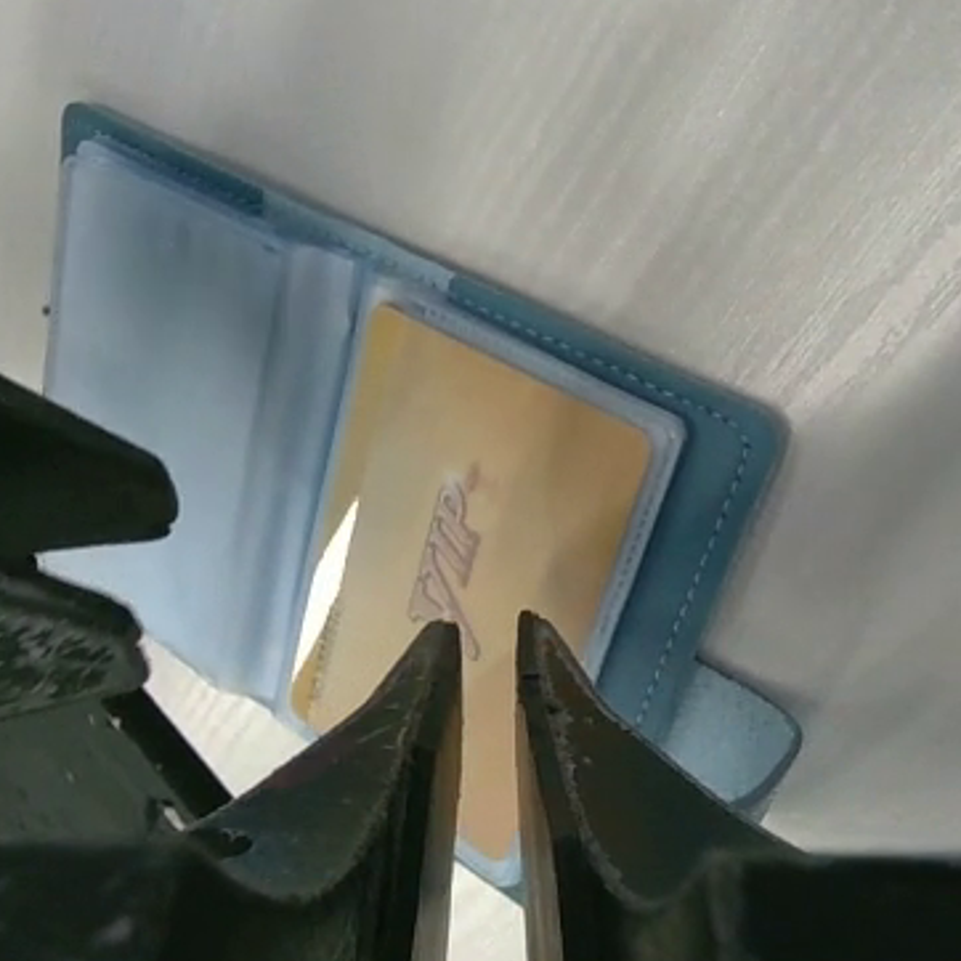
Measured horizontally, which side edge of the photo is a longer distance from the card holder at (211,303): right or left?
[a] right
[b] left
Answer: [a]
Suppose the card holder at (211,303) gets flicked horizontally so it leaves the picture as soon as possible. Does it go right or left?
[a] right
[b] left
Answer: [b]
